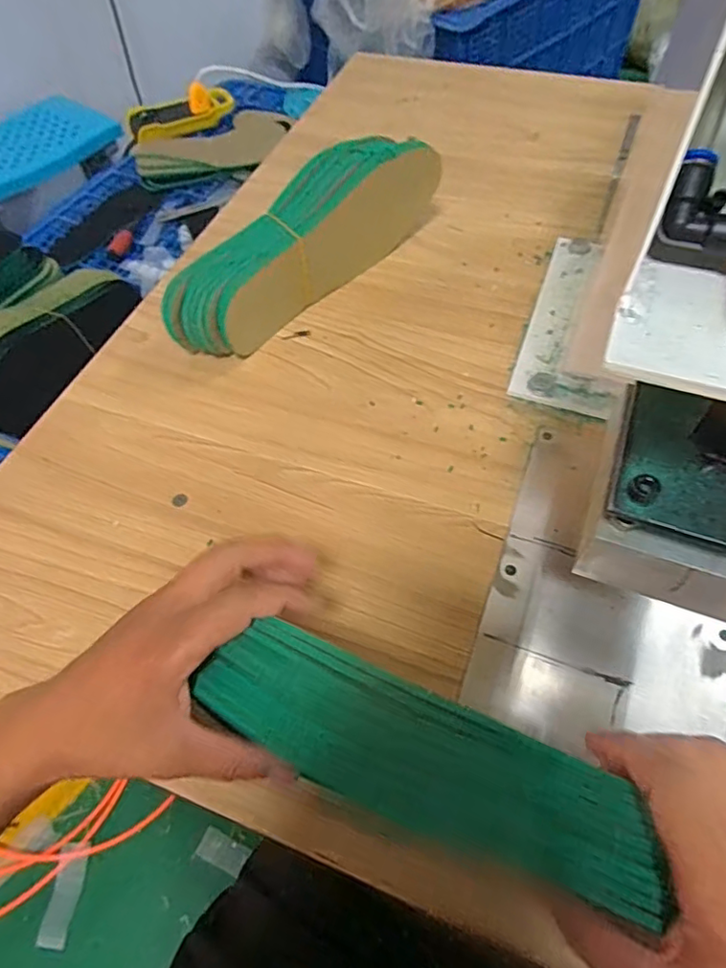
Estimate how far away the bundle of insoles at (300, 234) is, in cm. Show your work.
Edge pixels: (181, 348), (424, 142)
True size ~ 27.0 cm
Apparent size = sqrt((424 - 181)**2 + (348 - 142)**2) = 319 px
Focal length ~ 560 px
Depth = focal length * true size / apparent size = 560 * 27.0 / 319 = 47.4 cm
